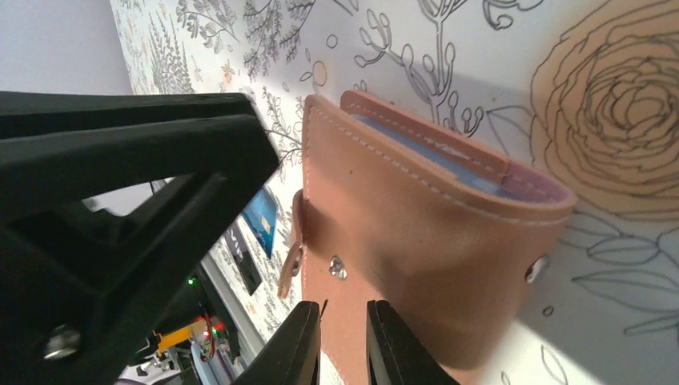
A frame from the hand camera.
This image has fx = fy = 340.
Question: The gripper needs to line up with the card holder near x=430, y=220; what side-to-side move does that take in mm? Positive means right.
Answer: 18

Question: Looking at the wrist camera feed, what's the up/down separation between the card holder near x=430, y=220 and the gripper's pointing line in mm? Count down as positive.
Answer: -34

